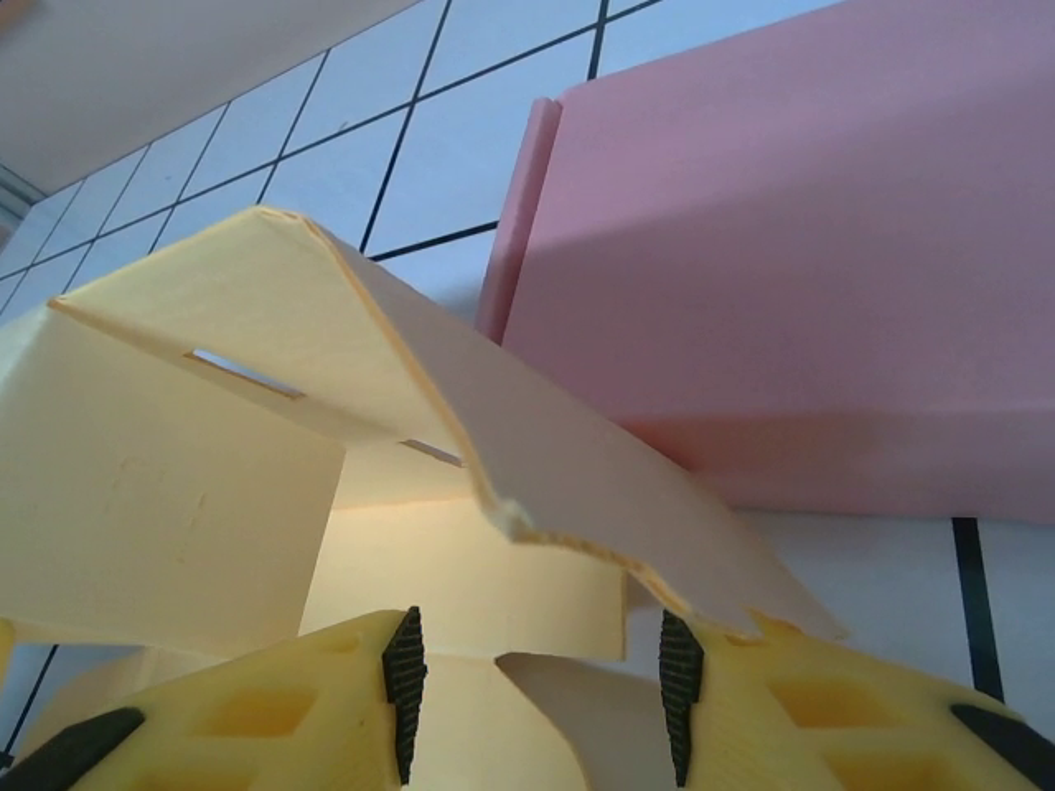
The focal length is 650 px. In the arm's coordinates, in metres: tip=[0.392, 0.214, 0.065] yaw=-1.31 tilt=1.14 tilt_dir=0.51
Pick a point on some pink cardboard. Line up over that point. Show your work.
Pink cardboard: pixel (792, 248)
Spot straight below the gripper: (671, 704)
Gap right in the image ~ 0.050 m
Gap up in the image ~ 0.065 m
Image right, in the arm's axes = (cos(yaw), sin(yaw)) = (cos(-1.31), sin(-1.31)) = (0.258, -0.966)
Image up, in the arm's axes = (-sin(yaw), cos(yaw)) = (0.966, 0.258)
Move = gap right * image right + gap up * image up = 0.050 * (0.258, -0.966) + 0.065 * (0.966, 0.258) = (0.076, -0.032) m
Goal = tip + move = (0.392, 0.214) + (0.076, -0.032) = (0.468, 0.182) m
Length of the move = sqrt(0.076**2 + (-0.032)**2) = 0.082 m
Lined up before the move (within 0.02 m)? 0.082 >= 0.02, so no
